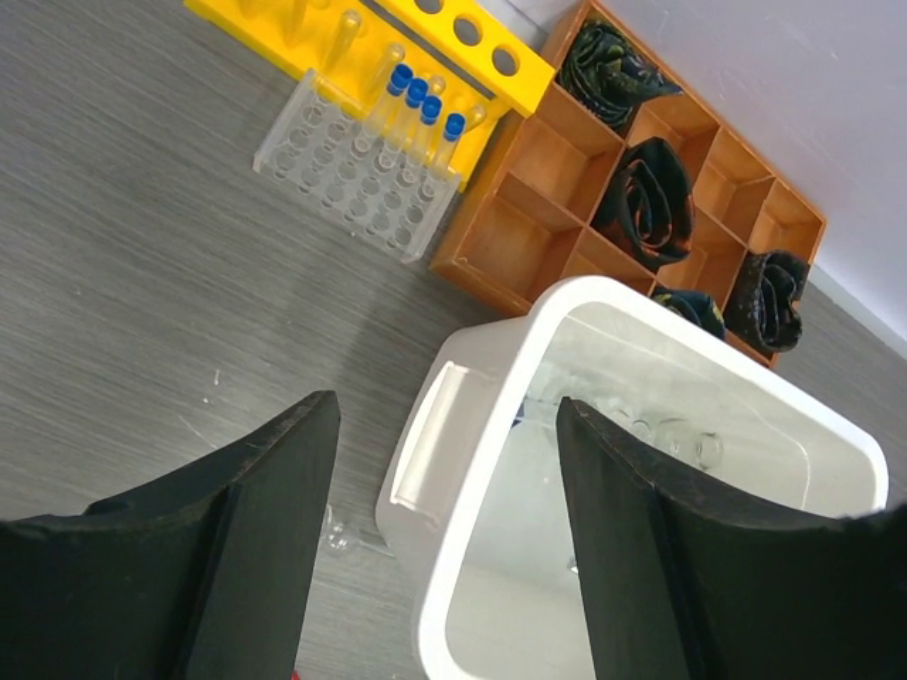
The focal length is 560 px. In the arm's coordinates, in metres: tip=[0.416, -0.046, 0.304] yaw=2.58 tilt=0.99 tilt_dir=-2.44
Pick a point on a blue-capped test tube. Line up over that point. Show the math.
Blue-capped test tube: pixel (379, 119)
Going straight down, the gripper lands at: (288, 378)
Error right in the picture ~ 0.049 m
Error up in the picture ~ 0.182 m
Picture right, in the arm's axes = (cos(yaw), sin(yaw)) = (cos(2.58), sin(2.58)) = (-0.846, 0.533)
Picture up, in the arm's axes = (-sin(yaw), cos(yaw)) = (-0.533, -0.846)
Move = error right * picture right + error up * picture up = 0.049 * (-0.846, 0.533) + 0.182 * (-0.533, -0.846) = (-0.138, -0.128) m
Goal = tip + move = (0.416, -0.046) + (-0.138, -0.128) = (0.278, -0.174) m
Length of the move = sqrt((-0.138)**2 + (-0.128)**2) = 0.188 m
Lined up before moving (within 0.02 m)? 0.188 >= 0.02, so no
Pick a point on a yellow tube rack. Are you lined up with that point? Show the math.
Yellow tube rack: pixel (451, 38)
Going straight down, the gripper lands at: (288, 378)
Error right in the picture ~ 0.082 m
Error up in the picture ~ 0.221 m
Picture right, in the arm's axes = (cos(yaw), sin(yaw)) = (cos(2.58), sin(2.58)) = (-0.846, 0.533)
Picture up, in the arm's axes = (-sin(yaw), cos(yaw)) = (-0.533, -0.846)
Move = error right * picture right + error up * picture up = 0.082 * (-0.846, 0.533) + 0.221 * (-0.533, -0.846) = (-0.187, -0.143) m
Goal = tip + move = (0.416, -0.046) + (-0.187, -0.143) = (0.229, -0.189) m
Length of the move = sqrt((-0.187)**2 + (-0.143)**2) = 0.235 m
Lined up (within 0.02 m)? 0.235 >= 0.02, so no
